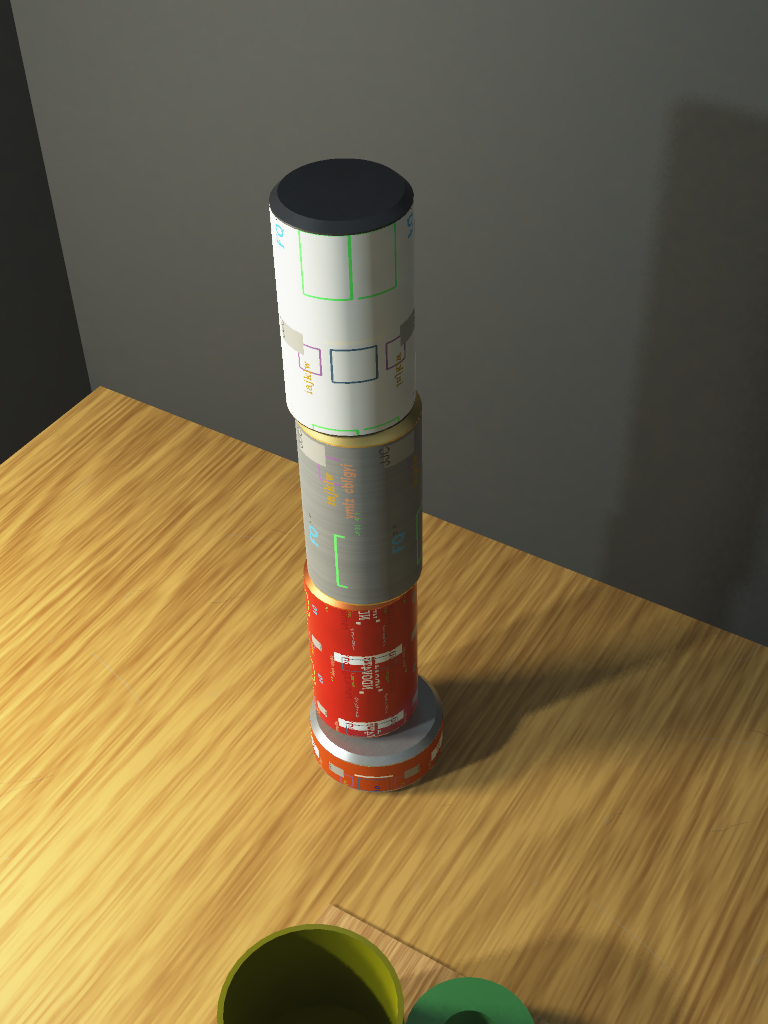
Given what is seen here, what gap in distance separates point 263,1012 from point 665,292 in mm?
470

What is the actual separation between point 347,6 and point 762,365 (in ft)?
1.077

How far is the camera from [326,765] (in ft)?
2.782

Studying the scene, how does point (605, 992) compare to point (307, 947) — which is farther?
point (605, 992)

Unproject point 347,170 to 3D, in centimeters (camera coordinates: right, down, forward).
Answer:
(-1.7, -15.8, 62.1)

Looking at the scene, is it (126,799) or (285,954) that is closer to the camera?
(285,954)

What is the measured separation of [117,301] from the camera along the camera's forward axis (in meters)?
1.092

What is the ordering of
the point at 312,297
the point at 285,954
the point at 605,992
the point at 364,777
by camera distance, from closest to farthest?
the point at 312,297 < the point at 285,954 < the point at 605,992 < the point at 364,777

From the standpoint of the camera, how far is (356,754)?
0.827m

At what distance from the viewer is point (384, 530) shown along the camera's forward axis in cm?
71.2

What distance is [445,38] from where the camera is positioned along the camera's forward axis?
783 millimetres

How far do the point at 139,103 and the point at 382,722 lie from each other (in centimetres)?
46.7

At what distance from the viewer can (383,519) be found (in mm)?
706

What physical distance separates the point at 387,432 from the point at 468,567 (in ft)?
1.113

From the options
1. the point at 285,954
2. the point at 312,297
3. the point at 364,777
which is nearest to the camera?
the point at 312,297

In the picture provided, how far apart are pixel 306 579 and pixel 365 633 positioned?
46 mm

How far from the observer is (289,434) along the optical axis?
1.075m

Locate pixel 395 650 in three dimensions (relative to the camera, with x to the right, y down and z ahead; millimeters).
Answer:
(7, 81, 788)

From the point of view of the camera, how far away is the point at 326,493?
698mm

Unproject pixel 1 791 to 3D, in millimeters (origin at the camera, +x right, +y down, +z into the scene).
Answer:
(-244, 178, 855)

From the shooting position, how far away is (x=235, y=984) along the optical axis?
0.671 m

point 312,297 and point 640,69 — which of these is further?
point 640,69

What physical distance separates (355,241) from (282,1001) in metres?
0.407
